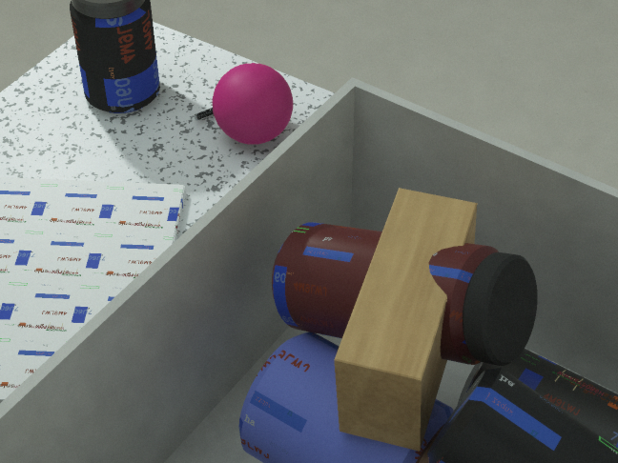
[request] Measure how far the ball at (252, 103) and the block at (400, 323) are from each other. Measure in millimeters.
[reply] Straight line: 372 millimetres.
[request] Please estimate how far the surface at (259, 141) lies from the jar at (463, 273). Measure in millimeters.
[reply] approx 374 millimetres
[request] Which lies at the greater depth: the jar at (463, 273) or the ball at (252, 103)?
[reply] The farther one is the ball.
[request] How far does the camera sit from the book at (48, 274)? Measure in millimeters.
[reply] Maybe 886 millimetres.
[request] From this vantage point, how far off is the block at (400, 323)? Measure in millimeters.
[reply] Estimated at 627 millimetres.
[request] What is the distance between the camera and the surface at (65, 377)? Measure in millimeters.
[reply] Approximately 634 millimetres.
